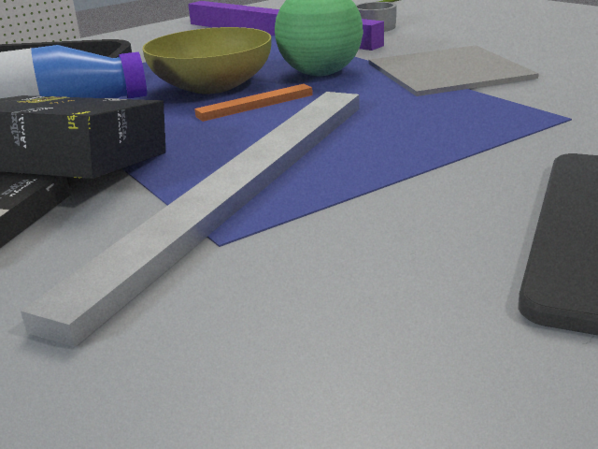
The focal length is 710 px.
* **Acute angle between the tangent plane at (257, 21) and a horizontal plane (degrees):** 90
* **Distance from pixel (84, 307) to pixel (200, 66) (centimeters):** 26.4
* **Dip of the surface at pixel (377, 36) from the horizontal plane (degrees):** 90
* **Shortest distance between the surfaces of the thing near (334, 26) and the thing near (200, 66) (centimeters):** 0.4
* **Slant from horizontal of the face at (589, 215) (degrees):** 0
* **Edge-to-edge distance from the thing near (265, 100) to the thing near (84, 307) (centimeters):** 2.7
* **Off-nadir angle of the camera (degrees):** 63
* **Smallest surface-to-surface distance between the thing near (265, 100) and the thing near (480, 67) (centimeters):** 6.5
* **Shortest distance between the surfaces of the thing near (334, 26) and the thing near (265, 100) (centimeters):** 1.9
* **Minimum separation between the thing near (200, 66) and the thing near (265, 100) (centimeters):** 1.9
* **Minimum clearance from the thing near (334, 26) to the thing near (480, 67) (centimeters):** 1.9
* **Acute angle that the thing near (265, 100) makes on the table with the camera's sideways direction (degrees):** 30
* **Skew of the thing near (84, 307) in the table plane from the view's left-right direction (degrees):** 64
